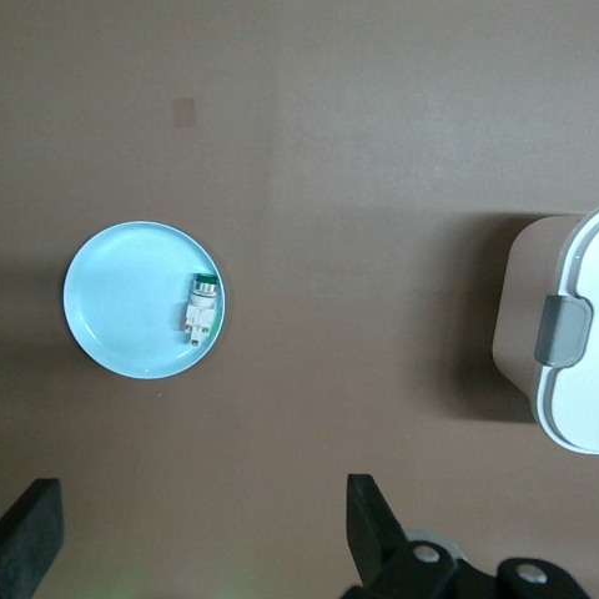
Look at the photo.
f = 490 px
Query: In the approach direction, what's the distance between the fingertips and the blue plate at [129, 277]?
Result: 40.5 cm
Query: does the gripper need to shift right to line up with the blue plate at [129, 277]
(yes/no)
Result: no
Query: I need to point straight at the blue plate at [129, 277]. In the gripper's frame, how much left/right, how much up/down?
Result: 11.7 cm left; 5.8 cm up
